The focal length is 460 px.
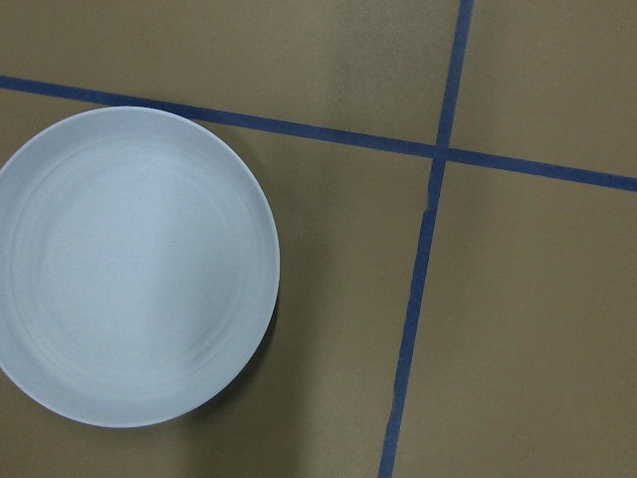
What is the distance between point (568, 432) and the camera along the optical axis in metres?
0.34

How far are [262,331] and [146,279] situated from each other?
9.9 cm

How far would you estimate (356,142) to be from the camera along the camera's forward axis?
352 mm

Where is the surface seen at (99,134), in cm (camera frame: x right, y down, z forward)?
(-16.4, -7.6, 34.2)

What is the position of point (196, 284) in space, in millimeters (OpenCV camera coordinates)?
(-93, 35, 347)

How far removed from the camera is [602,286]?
34.2 centimetres

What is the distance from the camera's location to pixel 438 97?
0.35 m

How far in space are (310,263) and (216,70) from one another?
16.7 cm

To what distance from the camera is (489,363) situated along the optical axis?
342mm

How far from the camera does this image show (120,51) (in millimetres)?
362

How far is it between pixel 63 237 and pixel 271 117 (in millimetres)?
182

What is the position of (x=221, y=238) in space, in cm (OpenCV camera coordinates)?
(-7.4, 0.1, 34.7)

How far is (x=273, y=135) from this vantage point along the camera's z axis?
0.35m

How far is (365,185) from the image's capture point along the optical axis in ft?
1.15

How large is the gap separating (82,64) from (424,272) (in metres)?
0.31

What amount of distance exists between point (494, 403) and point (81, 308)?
31.7cm

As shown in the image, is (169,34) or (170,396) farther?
(169,34)

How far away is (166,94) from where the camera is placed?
1.179ft

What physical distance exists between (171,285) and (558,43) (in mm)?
346
